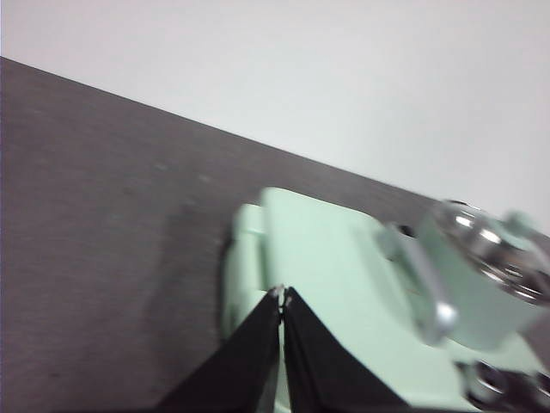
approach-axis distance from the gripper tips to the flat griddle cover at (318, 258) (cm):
23
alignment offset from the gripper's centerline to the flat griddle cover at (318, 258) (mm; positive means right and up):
35, -108
